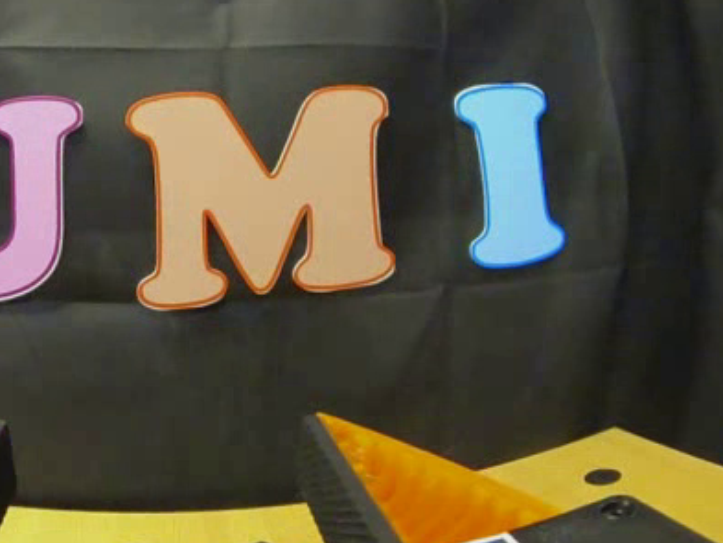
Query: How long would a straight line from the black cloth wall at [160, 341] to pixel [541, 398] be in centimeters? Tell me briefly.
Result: approx 53.5 cm
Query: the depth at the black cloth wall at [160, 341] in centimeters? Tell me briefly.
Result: About 66.3 cm.
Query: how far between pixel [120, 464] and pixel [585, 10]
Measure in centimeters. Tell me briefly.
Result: Best guess: 99.5 cm.
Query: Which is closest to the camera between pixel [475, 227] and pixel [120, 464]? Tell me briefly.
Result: That would be pixel [120, 464].
